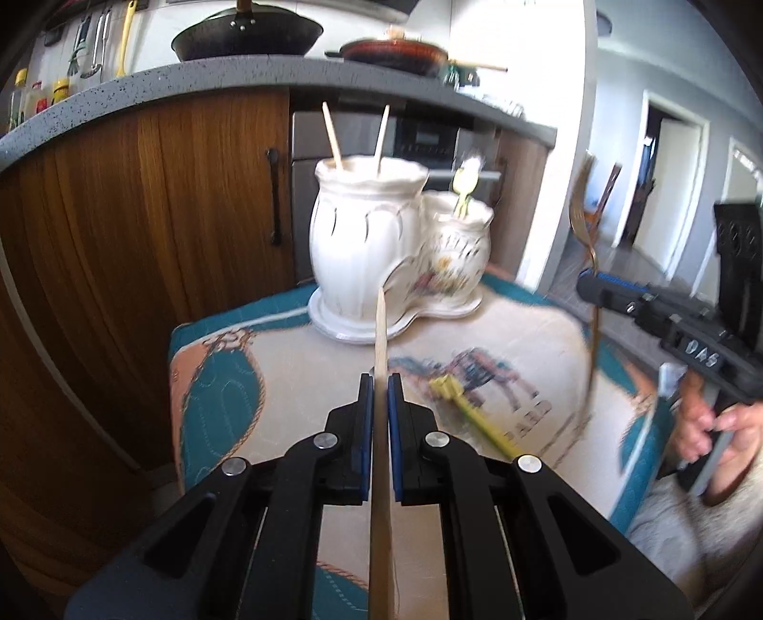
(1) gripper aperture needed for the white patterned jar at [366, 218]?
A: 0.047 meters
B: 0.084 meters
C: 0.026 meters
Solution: B
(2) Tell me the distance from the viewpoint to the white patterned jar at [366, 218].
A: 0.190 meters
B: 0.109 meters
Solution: A
